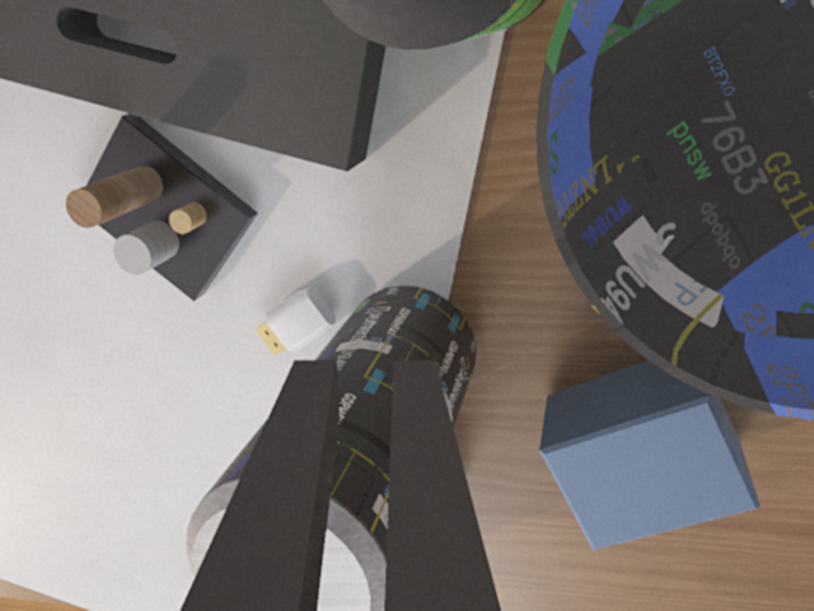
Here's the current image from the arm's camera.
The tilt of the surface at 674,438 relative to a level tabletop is 0°.
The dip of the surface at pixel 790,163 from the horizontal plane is 0°.
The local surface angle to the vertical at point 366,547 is 45°.
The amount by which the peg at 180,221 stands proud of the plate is 1.2 cm.
